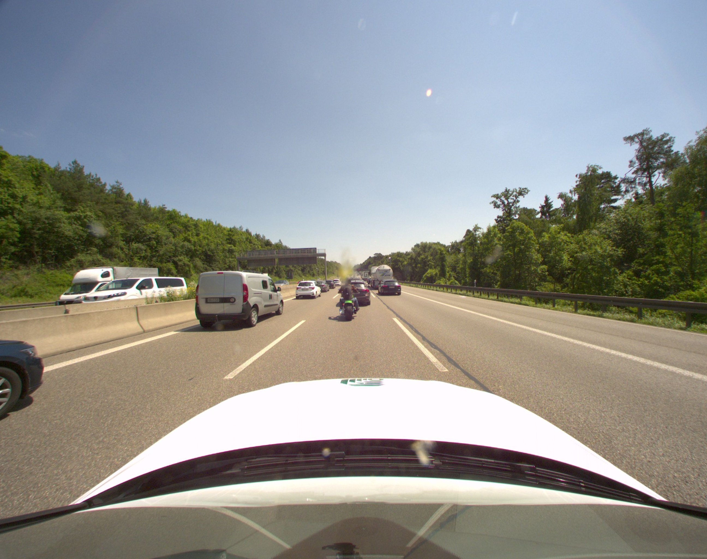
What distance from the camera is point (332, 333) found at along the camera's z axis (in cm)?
748

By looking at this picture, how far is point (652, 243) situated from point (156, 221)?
71.7 meters

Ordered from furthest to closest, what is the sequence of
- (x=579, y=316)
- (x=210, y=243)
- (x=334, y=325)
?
(x=210, y=243) → (x=579, y=316) → (x=334, y=325)

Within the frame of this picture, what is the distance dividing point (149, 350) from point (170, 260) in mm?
51560

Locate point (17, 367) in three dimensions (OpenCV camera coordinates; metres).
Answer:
(-4.12, 1.06, 3.20)

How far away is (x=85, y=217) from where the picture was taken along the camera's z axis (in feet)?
113

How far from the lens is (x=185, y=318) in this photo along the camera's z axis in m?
10.0

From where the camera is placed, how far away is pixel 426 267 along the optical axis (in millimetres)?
75768

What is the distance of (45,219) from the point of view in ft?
102

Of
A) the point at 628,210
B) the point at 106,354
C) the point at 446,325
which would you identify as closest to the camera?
the point at 106,354

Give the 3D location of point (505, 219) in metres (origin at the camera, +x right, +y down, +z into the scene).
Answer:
(29.29, -11.53, 52.79)

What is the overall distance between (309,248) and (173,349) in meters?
60.1

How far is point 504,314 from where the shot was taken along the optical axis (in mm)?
10842

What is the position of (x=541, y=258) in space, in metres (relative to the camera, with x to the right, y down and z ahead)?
(22.57, -2.31, 32.68)

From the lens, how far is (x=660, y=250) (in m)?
18.9

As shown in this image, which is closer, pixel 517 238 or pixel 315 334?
pixel 315 334

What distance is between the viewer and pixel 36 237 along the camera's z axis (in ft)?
99.4

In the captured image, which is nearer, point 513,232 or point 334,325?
point 334,325

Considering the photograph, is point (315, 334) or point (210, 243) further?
point (210, 243)

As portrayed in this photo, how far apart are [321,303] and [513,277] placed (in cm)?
2922

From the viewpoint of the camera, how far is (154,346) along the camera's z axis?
639cm

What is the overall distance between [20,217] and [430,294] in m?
44.4

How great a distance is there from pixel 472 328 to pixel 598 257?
59.2 ft
